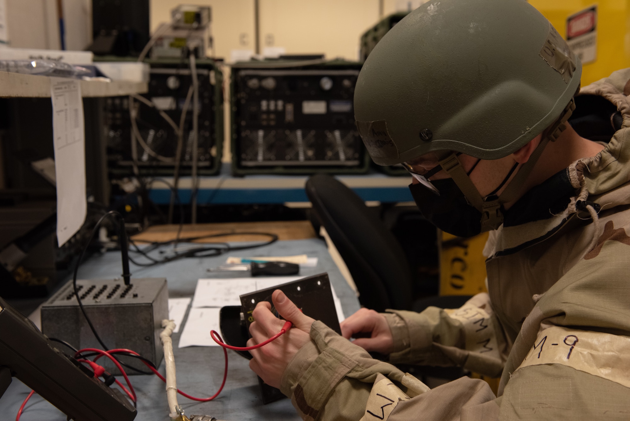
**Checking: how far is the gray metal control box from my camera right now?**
946 millimeters

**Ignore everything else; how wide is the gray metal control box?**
195 millimeters

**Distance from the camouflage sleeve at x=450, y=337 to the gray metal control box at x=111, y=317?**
611 millimeters

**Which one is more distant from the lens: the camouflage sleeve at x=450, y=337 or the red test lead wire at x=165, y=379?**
The camouflage sleeve

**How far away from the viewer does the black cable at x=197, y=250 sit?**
1587 millimeters

